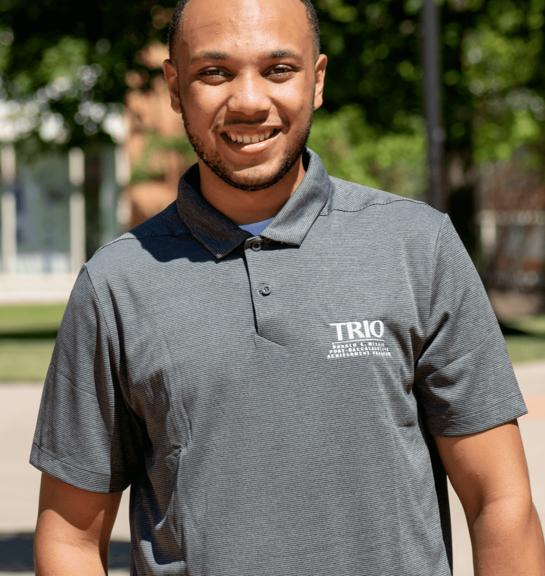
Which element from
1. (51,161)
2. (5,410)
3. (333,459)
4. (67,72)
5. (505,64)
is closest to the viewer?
(333,459)

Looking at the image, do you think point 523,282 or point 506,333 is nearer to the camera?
point 506,333

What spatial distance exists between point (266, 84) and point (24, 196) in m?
50.3

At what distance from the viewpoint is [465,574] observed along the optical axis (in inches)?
317

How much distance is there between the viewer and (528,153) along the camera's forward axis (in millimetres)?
51618

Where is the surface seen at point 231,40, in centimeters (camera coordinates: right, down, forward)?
(-6, -37, 229)

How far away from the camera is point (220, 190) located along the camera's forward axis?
2.35 meters

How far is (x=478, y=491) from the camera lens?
2322 mm

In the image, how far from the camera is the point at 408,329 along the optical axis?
7.27 feet

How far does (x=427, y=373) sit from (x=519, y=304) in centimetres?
4532

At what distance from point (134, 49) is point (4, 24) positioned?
276 cm

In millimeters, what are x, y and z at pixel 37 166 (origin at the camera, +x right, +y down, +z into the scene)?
(-7767, -4026, 51411)

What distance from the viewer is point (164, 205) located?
53182 mm

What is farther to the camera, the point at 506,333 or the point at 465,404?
the point at 506,333

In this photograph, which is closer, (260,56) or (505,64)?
(260,56)

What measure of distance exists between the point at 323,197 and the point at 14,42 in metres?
28.6

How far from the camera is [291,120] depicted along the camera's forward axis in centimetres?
233

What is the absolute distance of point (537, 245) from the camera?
64.6 meters

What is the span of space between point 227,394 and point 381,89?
1095 inches

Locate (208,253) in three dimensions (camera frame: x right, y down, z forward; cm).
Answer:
(-9, -5, 230)

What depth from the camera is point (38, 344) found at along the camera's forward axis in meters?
29.3

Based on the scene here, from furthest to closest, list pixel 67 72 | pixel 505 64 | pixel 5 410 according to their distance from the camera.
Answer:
pixel 505 64
pixel 67 72
pixel 5 410

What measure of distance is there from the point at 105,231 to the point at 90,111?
18.2 meters
